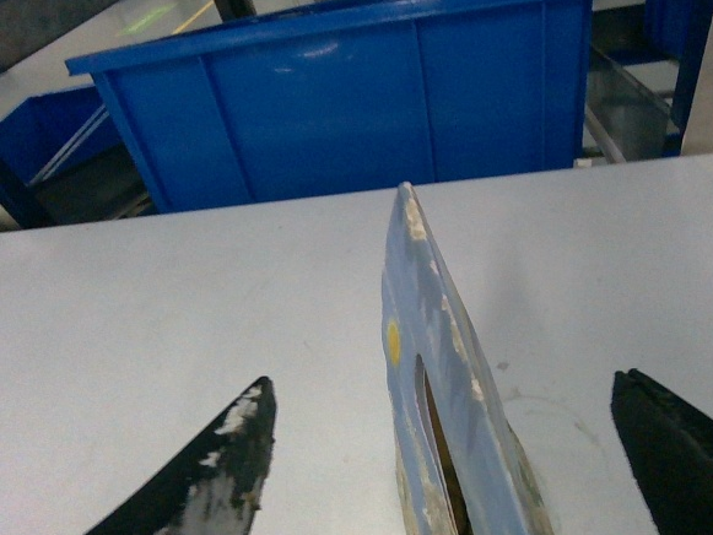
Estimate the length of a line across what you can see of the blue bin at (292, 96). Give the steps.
Physical size ≈ 43.9 cm
Opposite edges: (111, 117), (588, 63)
Size in the image = √((588 - 111)² + (117 - 63)²) = 480 px
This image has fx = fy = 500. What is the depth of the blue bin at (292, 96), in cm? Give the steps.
Distance = focal length · physical size / size in the image = 500 · 43.9 / 480 = 45.7 cm
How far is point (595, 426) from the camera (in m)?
0.231
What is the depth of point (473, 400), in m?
0.088
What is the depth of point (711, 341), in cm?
25.4
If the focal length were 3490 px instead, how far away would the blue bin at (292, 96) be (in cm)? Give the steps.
Distance = focal length · physical size / size in the image = 3490 · 43.9 / 480 = 319.2 cm
